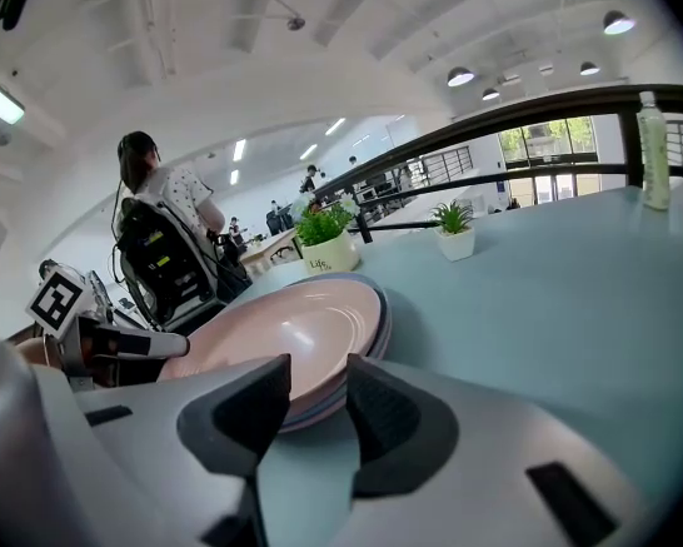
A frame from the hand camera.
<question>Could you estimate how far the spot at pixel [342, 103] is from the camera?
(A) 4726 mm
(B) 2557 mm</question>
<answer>B</answer>
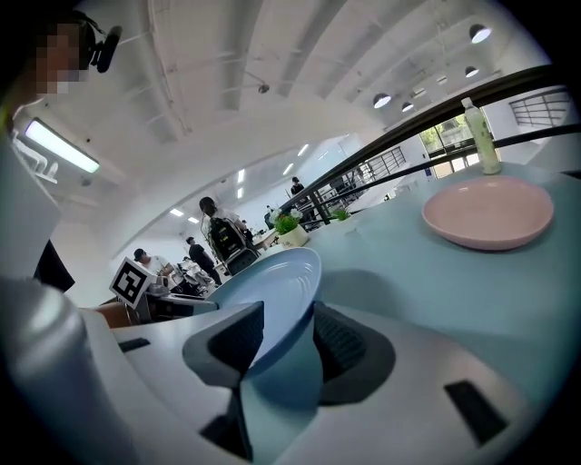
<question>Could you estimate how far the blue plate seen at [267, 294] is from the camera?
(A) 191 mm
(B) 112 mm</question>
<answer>A</answer>
